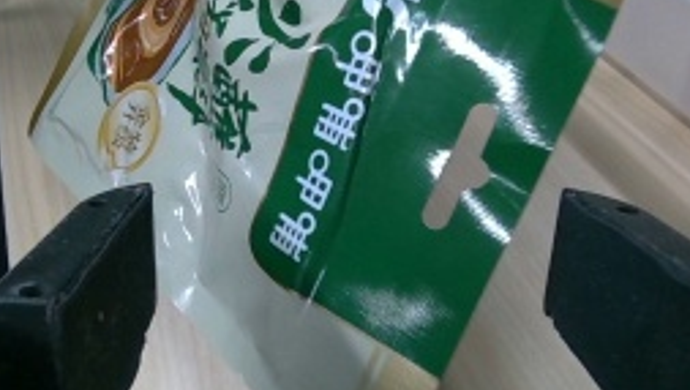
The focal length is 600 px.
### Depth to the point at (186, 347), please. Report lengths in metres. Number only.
0.183

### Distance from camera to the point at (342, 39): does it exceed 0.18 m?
no

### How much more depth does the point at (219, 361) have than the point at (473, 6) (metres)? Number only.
0.074

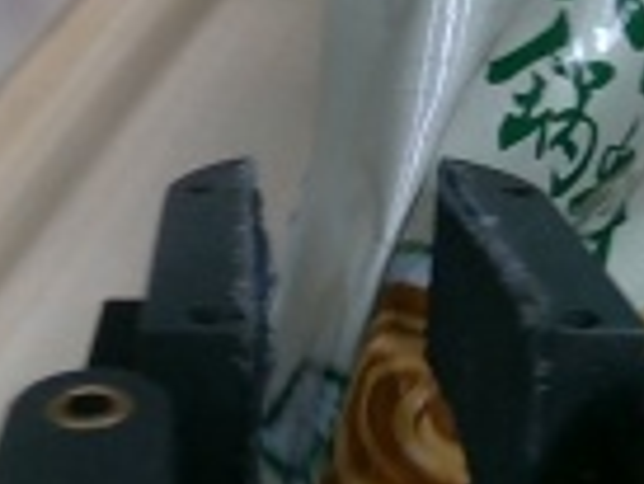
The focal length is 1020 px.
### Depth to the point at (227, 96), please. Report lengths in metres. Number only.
0.236

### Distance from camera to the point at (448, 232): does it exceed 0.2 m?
no

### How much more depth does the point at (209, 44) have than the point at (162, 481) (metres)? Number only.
0.180

